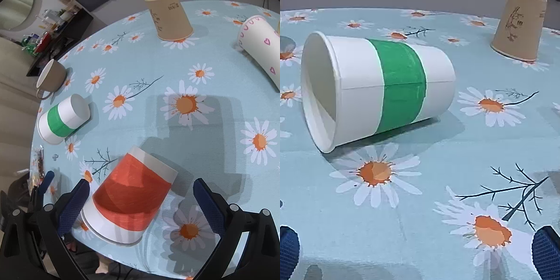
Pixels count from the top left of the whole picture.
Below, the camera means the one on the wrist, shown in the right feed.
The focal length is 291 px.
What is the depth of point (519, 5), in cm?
32.1
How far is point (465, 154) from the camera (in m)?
0.197
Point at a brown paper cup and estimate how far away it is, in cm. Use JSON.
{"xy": [519, 25], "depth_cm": 33.3}
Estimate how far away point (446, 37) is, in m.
0.382
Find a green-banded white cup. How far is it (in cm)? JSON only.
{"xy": [375, 90], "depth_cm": 15.5}
